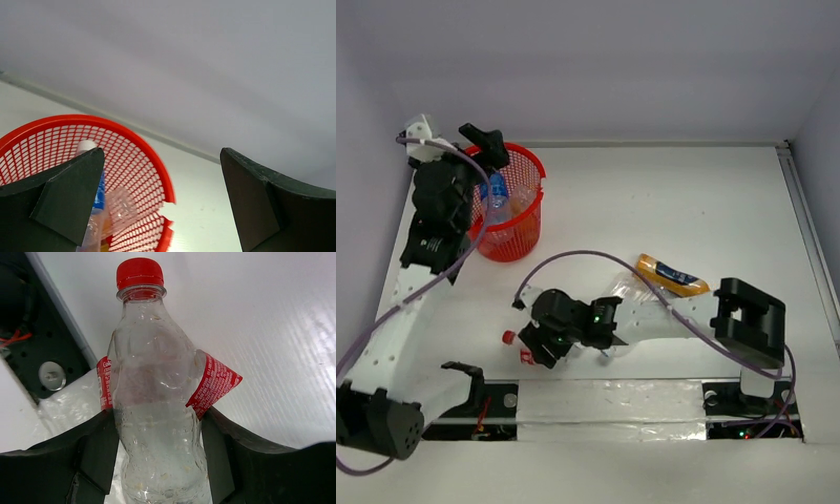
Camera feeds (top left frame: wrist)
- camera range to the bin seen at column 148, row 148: 35.4 cm
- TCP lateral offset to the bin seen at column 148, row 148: left 3.0 cm
